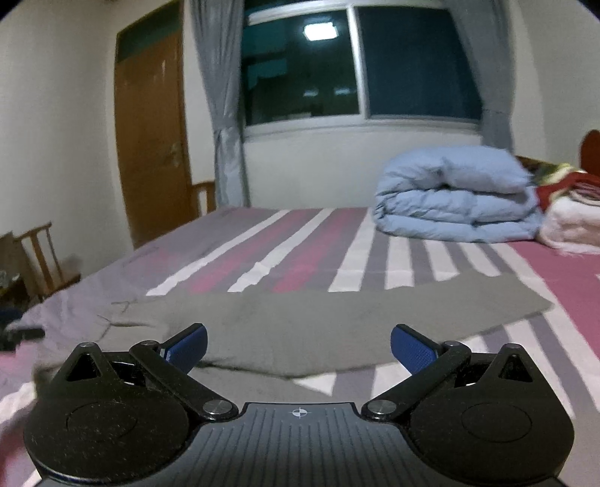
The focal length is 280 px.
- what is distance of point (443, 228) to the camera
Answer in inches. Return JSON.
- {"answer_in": 28.1}
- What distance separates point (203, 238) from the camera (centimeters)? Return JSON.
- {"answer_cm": 94.9}
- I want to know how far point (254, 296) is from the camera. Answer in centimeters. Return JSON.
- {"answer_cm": 52.3}
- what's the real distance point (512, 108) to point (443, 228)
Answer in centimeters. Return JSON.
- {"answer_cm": 125.8}
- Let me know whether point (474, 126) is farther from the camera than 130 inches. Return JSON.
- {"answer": false}
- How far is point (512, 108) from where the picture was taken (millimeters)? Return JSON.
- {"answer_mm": 1136}
